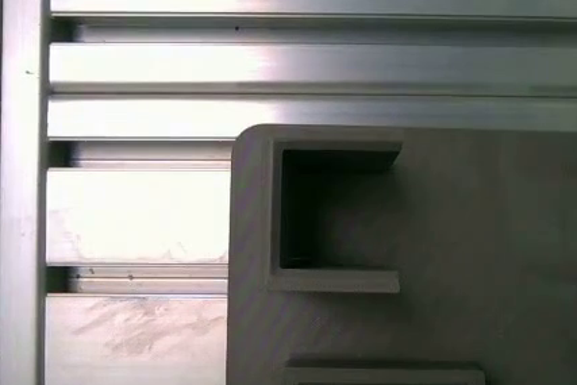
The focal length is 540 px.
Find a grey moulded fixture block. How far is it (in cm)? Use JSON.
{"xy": [323, 169], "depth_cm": 15.6}
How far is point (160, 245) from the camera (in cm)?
17.0
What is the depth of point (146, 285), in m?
0.170
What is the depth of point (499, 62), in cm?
17.1
